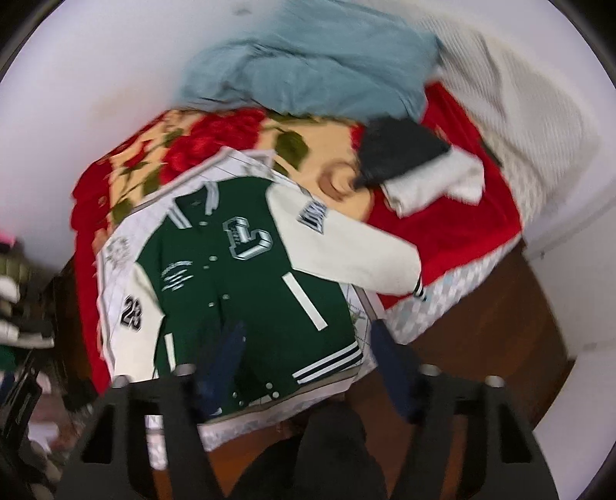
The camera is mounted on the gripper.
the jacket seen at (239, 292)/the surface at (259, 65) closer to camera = The jacket seen at (239, 292)
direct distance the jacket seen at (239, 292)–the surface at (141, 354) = 38 centimeters
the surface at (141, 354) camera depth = 55 centimeters
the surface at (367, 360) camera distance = 52 centimeters
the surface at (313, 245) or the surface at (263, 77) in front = The surface at (313, 245)
